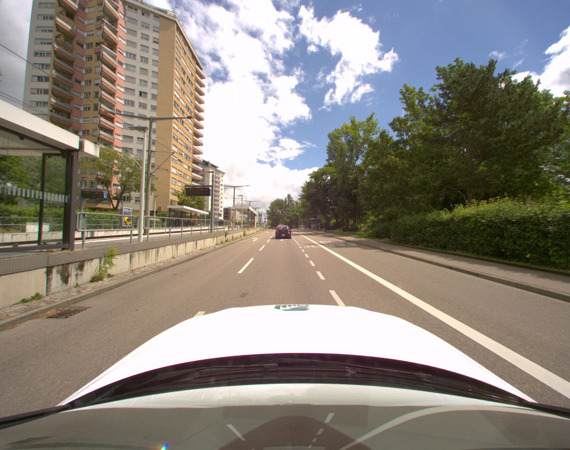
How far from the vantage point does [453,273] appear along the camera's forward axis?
6313mm

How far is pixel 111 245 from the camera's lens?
247 inches

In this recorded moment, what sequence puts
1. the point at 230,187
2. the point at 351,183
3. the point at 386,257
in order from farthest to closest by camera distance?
the point at 230,187 > the point at 351,183 > the point at 386,257

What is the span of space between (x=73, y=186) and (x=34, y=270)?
77.0 inches

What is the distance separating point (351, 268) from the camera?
23.5 ft

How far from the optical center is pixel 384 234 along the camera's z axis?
72.7ft

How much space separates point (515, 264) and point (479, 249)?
1.70 m

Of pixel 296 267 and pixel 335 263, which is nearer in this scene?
pixel 296 267

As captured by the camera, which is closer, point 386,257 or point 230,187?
point 386,257

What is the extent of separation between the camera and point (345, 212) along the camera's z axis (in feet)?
108

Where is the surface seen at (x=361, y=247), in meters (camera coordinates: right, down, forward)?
(4.68, 1.50, 13.82)

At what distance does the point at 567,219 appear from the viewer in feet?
19.0

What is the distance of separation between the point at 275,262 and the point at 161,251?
4438 mm

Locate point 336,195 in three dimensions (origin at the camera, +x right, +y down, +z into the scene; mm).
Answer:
(7535, -4409, 33738)

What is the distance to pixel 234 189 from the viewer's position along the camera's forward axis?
46.2 meters

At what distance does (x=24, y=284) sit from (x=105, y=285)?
1313 millimetres

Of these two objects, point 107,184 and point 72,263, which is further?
point 107,184

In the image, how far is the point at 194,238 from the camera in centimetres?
1143

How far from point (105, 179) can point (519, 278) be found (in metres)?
51.7

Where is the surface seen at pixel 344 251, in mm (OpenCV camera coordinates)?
(3033, 1502, 11579)

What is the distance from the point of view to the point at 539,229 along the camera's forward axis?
6439 millimetres

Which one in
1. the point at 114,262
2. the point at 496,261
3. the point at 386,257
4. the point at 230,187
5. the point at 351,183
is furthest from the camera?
the point at 230,187

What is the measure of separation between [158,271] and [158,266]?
53 centimetres
